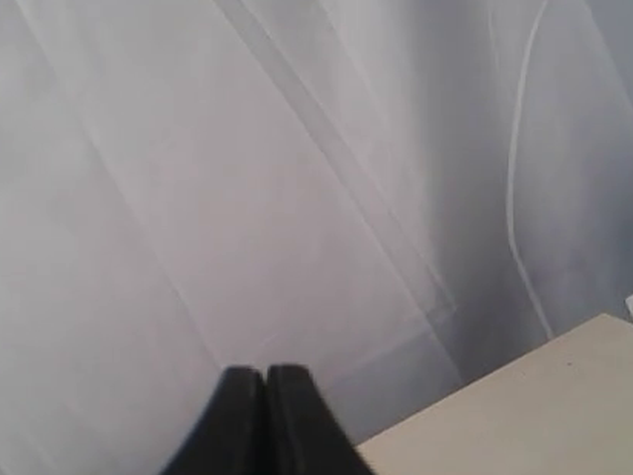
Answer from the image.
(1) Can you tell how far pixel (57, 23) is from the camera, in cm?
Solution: I'd say 69.6 cm.
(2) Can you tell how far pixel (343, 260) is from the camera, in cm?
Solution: I'd say 80.6 cm.
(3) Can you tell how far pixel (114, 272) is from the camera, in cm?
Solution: I'd say 75.8 cm.
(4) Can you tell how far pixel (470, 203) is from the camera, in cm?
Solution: I'd say 82.5 cm.
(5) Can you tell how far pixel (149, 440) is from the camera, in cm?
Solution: I'd say 79.9 cm.
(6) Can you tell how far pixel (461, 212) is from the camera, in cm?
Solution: I'd say 82.5 cm.
